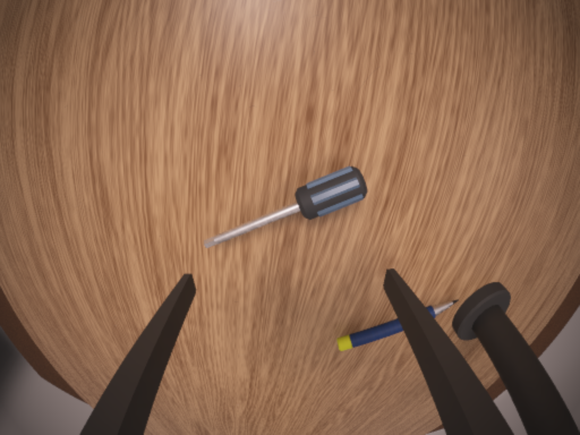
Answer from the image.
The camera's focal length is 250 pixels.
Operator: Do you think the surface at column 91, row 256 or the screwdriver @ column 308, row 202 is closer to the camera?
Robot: the screwdriver @ column 308, row 202
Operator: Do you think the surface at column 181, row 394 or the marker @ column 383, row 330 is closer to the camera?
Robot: the marker @ column 383, row 330
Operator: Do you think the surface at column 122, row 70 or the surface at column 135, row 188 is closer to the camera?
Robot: the surface at column 122, row 70
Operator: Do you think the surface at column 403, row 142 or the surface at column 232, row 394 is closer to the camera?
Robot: the surface at column 403, row 142
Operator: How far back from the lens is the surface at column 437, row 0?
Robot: 11.5 cm
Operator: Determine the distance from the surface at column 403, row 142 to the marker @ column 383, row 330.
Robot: 18.8 cm
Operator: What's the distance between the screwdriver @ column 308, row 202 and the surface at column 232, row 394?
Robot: 34.6 cm
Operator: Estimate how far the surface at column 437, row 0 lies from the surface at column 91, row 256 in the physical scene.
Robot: 39.4 cm
